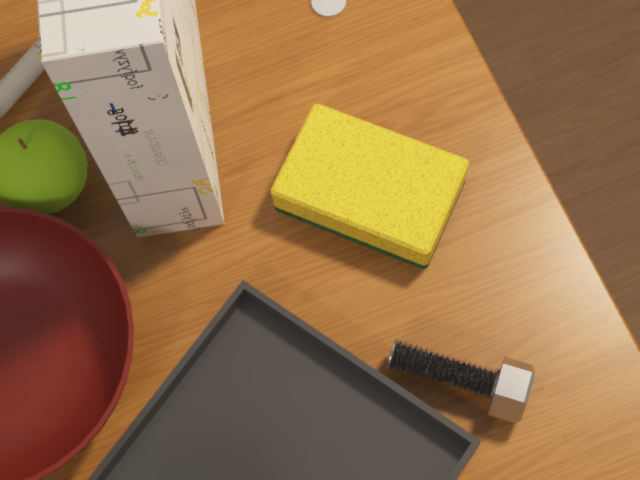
<question>Please estimate how far pixel <63, 167> lies from pixel <165, 425>.
[1] 54 mm
[2] 167 mm
[3] 95 mm
[4] 30 mm</question>
<answer>2</answer>
<question>Estimate how far the box located at <138, 104> lies from pixel <320, 466> in the physical scene.
[1] 495 mm
[2] 234 mm
[3] 1046 mm</question>
<answer>2</answer>
<question>How much farther from the viewer is pixel <360, 358> than the box located at <138, 104>?
[1] 115 mm
[2] 55 mm</question>
<answer>1</answer>
<question>If I drew a straight line from the bolt located at <496, 384> to the sponge located at <369, 185>, how long would it be?
[1] 142 mm
[2] 74 mm</question>
<answer>1</answer>
